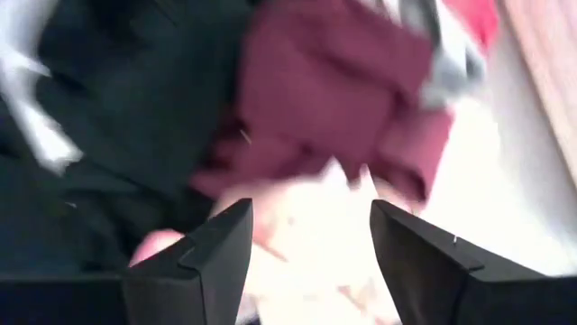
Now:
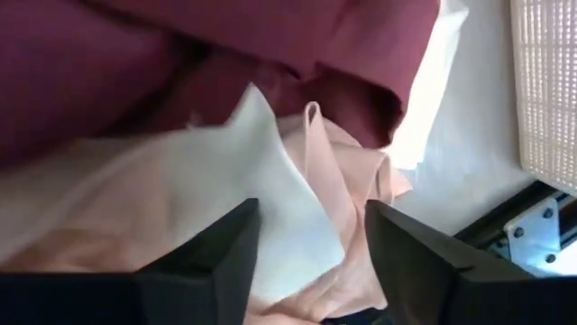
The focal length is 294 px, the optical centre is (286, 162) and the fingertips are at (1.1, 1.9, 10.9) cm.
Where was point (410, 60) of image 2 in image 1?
[434, 151]
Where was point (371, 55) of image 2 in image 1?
[408, 145]
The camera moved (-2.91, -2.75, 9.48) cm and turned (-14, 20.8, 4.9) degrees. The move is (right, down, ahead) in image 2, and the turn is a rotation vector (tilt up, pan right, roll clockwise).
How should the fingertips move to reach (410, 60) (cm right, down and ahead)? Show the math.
Match in image 1: (434, 151)
Lens distortion: small
With the camera's turn undone = (434, 151) rotated by (14, -20.8, -4.9) degrees = (315, 74)
Parallax in x = 315 - 410 = -95 px
Pixels from centre = 315 - 286 = 29 px
Depth = (focal length * move right - pixels from centre * move ahead) / parallax = (294 * (-2.91) - 29 * 9.48) / (-95) = (-855.54 - 274.92) / (-95) = -1130.46 / (-95) = 11.9 cm
Right of the camera = (x - centre x) * depth / focal length = (410 - 286) * 11.9 / 294 = 5.0 cm
Down from the camera = (y - centre y) * depth / focal length = (60 - 162) * 11.9 / 294 = -4.1 cm
Offset = (right, down, depth) - fingertips = (5.0, -4.1, 11.9) - (1.1, 1.9, 10.9) = (3.9, -6.0, 1.0) cm
Between the fingers? no
